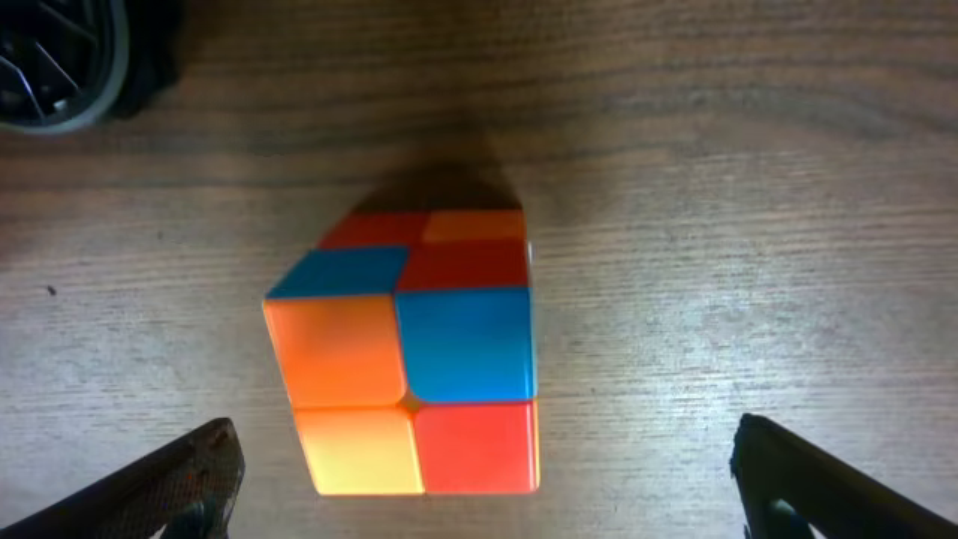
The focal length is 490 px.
| TCP advance needed to reach the colour cube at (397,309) | 0.5 cm |
| claw alignment to the colour cube | left by 1.4 cm and up by 2.7 cm |
